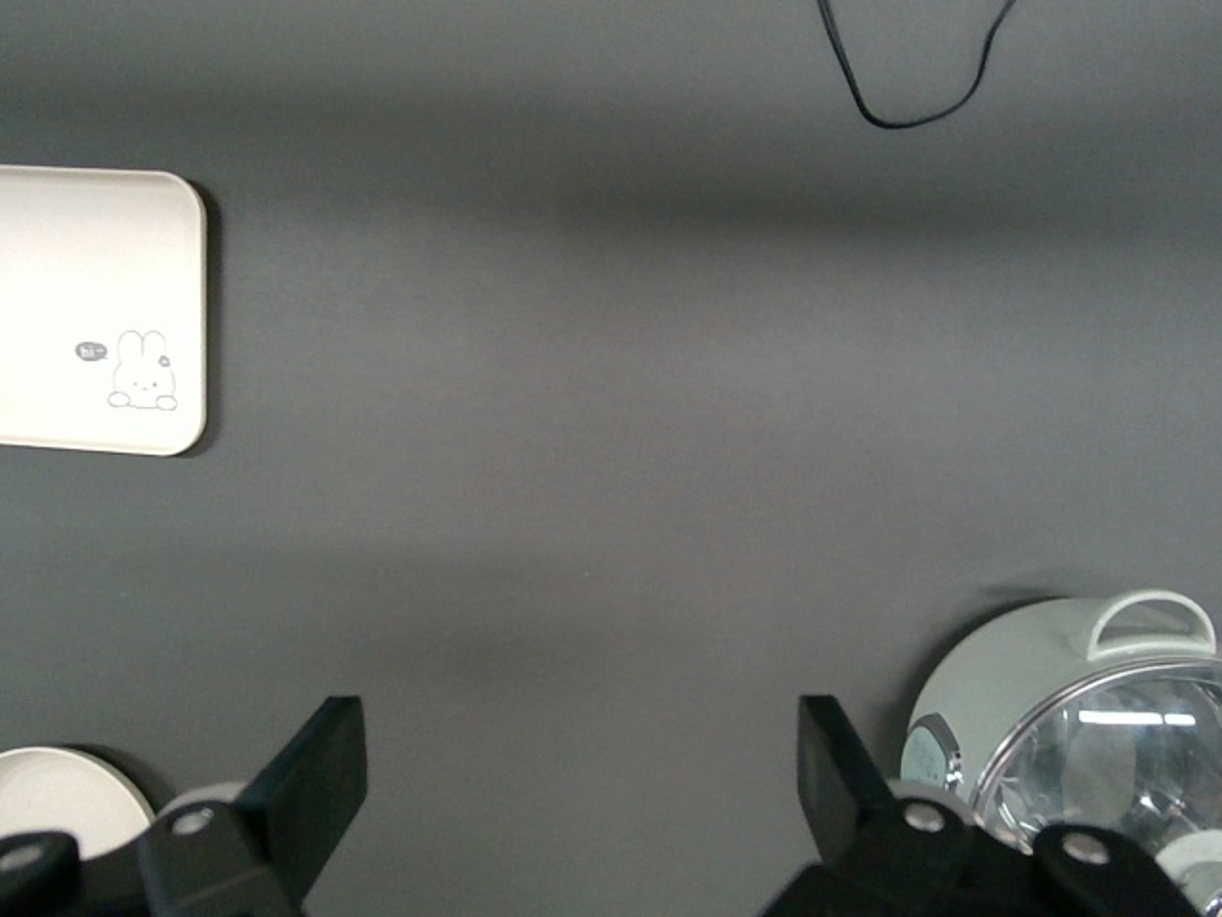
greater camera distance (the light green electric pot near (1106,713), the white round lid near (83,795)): white round lid
